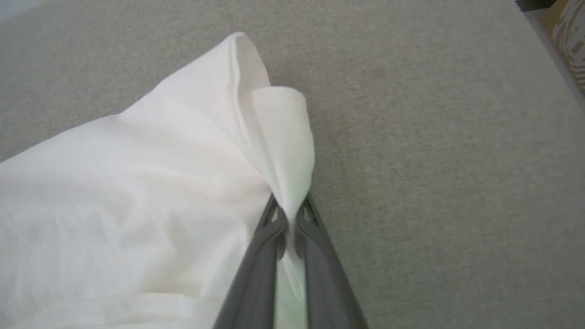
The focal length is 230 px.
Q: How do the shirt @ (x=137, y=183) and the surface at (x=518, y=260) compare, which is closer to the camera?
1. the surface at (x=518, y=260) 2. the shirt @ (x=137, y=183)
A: 1
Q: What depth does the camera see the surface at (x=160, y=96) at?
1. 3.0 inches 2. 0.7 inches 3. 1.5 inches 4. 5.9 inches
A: 4
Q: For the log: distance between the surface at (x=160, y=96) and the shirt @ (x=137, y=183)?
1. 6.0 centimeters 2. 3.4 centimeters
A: 1
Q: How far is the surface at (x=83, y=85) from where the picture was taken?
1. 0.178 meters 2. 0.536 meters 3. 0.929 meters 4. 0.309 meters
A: 1
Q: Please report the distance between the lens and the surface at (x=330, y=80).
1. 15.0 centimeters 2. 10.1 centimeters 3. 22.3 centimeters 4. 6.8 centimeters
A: 1
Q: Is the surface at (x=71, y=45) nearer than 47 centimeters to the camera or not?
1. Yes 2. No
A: 1
